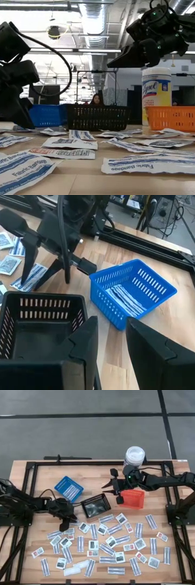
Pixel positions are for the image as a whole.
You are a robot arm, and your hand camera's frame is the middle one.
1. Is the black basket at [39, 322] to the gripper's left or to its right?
Left
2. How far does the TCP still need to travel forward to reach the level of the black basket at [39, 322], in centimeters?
15.1 cm
